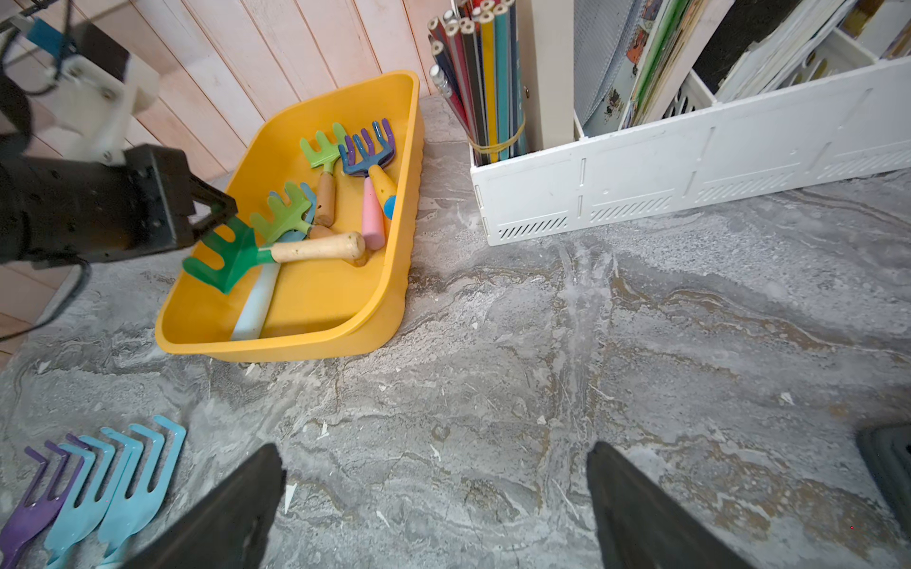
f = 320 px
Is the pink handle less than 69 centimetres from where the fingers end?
Yes
